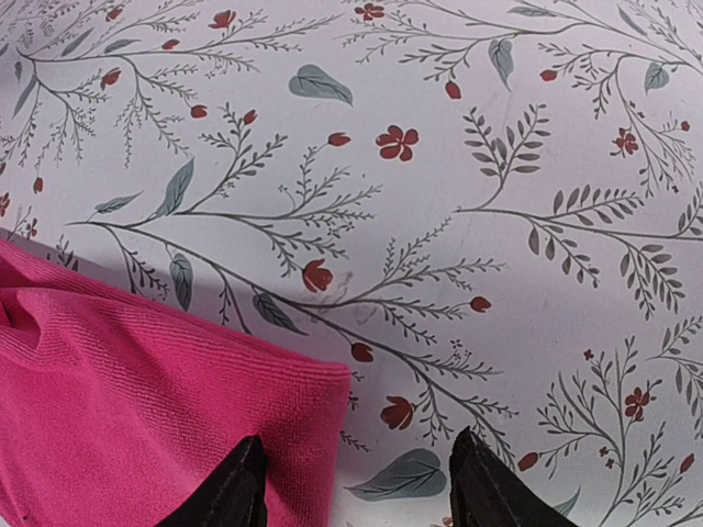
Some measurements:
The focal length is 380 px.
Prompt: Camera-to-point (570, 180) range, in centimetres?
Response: The camera is 13.2 centimetres from point (570, 180).

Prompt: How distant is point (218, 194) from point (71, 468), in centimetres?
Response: Roughly 13.4 centimetres in a straight line.

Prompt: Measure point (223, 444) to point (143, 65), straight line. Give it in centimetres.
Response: My estimate is 19.4 centimetres.

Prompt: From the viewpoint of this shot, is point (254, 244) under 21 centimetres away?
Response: Yes

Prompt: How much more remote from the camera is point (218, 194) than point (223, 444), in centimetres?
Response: 4.4 centimetres more distance.

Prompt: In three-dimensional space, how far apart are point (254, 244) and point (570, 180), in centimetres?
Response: Just about 12.8 centimetres.

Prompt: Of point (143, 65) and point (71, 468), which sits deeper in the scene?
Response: Point (143, 65), it's more distant.

